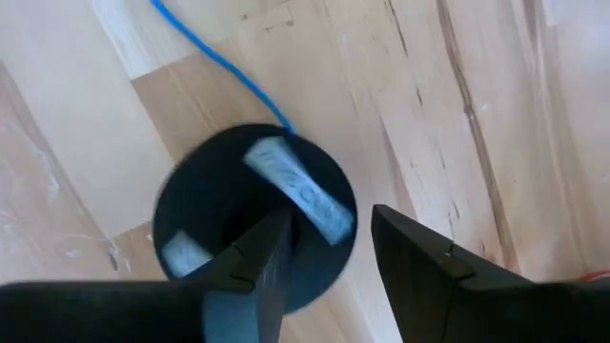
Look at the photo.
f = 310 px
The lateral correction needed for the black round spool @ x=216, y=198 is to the left.
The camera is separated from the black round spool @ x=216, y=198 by eleven centimetres.
